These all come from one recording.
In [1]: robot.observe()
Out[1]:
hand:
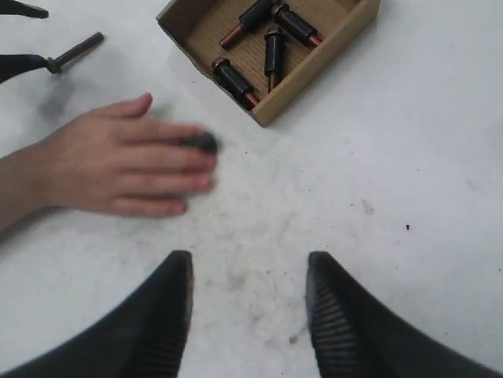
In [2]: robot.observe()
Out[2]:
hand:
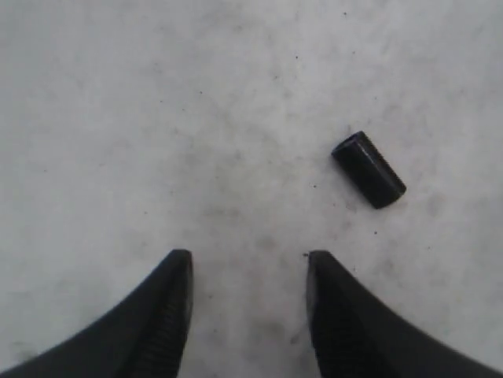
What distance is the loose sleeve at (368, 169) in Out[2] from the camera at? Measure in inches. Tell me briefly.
Estimated at 6.9 inches.
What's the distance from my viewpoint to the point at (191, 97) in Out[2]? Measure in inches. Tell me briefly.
Maybe 7.3 inches.
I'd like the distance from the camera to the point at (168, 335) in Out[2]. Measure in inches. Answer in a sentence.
It's roughly 3.5 inches from the lens.
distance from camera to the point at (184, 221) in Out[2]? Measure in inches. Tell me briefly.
Roughly 7.3 inches from the viewpoint.
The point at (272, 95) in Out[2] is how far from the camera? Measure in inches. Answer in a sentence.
I'd say 7.4 inches.
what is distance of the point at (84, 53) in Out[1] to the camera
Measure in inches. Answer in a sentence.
It's 18.0 inches away.
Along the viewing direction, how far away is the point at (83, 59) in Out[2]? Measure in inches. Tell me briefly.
About 7.1 inches.
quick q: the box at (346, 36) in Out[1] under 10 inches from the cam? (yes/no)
no
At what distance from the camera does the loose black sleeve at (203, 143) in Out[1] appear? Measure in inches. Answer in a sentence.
The loose black sleeve at (203, 143) in Out[1] sits about 14.9 inches away.
